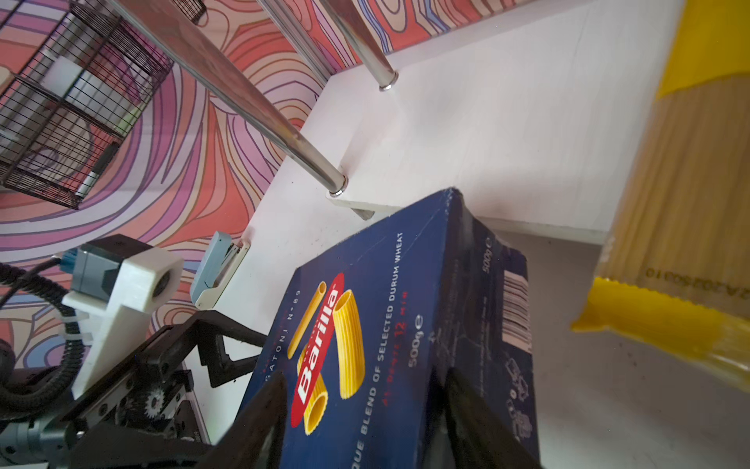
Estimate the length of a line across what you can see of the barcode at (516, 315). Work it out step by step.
Real size ≈ 3.3 cm
Opposite edges: (516, 274), (516, 346)
Size in the image = 346 - 274 = 72 px
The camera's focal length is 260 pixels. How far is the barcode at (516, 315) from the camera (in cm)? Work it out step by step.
Distance from the camera = focal length × real size / size in the image = 260 × 3.3 / 72 = 11.9 cm
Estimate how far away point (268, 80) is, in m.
0.65
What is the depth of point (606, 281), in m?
0.12
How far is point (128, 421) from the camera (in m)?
0.18
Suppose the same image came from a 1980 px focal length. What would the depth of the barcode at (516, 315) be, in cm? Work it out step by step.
Distance from the camera = focal length × real size / size in the image = 1980 × 3.3 / 72 = 90.8 cm
